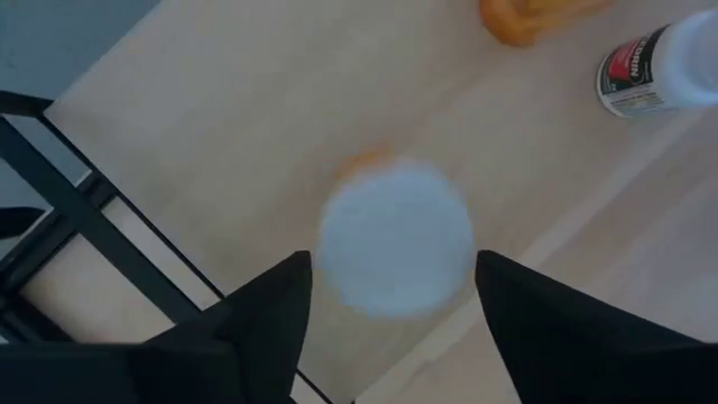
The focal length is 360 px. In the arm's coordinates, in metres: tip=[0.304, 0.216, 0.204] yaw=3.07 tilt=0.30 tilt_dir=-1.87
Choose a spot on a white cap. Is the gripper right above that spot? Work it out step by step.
White cap: pixel (392, 253)
Spot straight below the gripper: (395, 268)
Error right in the image ~ -0.004 m
Error up in the image ~ 0.009 m
Image right, in the arm's axes = (cos(yaw), sin(yaw)) = (cos(3.07), sin(3.07)) = (-0.997, 0.072)
Image up, in the arm's axes = (-sin(yaw), cos(yaw)) = (-0.072, -0.997)
Move = error right * image right + error up * image up = -0.004 * (-0.997, 0.072) + 0.009 * (-0.072, -0.997) = (0.003, -0.009) m
Target = tip + move = (0.304, 0.216) + (0.003, -0.009) = (0.307, 0.207) m
Length of the move = sqrt(0.003**2 + (-0.009)**2) = 0.009 m
Lined up (within 0.02 m)? 0.009 < 0.02, so yes
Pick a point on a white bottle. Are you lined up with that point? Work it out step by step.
White bottle: pixel (662, 67)
Spot straight below the gripper: (395, 268)
Error right in the image ~ 0.106 m
Error up in the image ~ 0.070 m
Image right, in the arm's axes = (cos(yaw), sin(yaw)) = (cos(3.07), sin(3.07)) = (-0.997, 0.072)
Image up, in the arm's axes = (-sin(yaw), cos(yaw)) = (-0.072, -0.997)
Move = error right * image right + error up * image up = 0.106 * (-0.997, 0.072) + 0.070 * (-0.072, -0.997) = (-0.111, -0.062) m
Target = tip + move = (0.304, 0.216) + (-0.111, -0.062) = (0.193, 0.154) m
Length of the move = sqrt((-0.111)**2 + (-0.062)**2) = 0.127 m
Lined up (within 0.02 m)? 0.127 >= 0.02, so no
